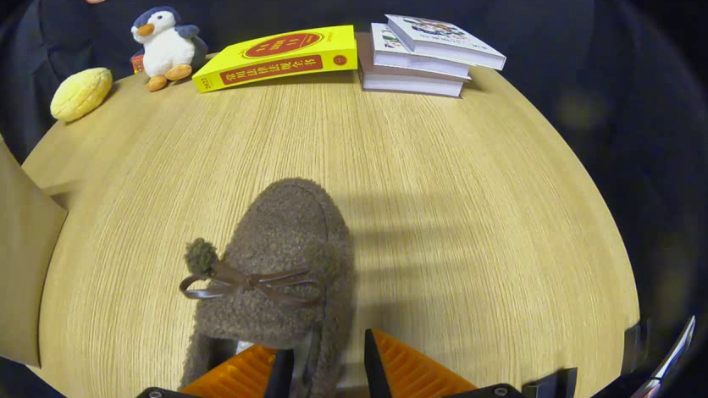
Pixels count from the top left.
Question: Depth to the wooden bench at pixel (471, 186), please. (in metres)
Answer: About 0.279 meters

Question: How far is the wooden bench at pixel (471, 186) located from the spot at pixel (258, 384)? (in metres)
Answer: About 0.274 meters

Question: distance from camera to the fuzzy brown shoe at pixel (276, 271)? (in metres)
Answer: About 0.132 meters

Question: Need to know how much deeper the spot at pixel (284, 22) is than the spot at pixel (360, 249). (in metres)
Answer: About 0.323 meters

